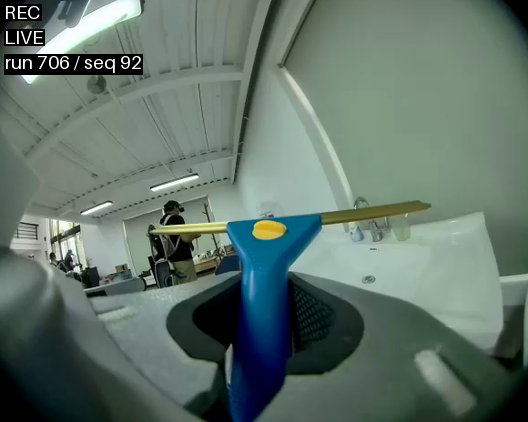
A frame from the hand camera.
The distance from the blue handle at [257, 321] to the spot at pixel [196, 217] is 4896 mm.
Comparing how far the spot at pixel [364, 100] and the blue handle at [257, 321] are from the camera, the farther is the spot at pixel [364, 100].
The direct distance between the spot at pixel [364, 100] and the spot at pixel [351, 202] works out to 695 mm.
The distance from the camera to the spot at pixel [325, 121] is 896 mm.
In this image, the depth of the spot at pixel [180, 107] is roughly 1443 mm.
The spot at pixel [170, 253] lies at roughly 1440 mm from the camera.
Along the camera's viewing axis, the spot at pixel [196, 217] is 4410 mm out.
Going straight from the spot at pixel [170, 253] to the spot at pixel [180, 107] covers 1919 mm.
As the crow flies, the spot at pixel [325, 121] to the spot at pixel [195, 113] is 1842 mm.
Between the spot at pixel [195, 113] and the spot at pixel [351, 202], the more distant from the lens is the spot at pixel [195, 113].
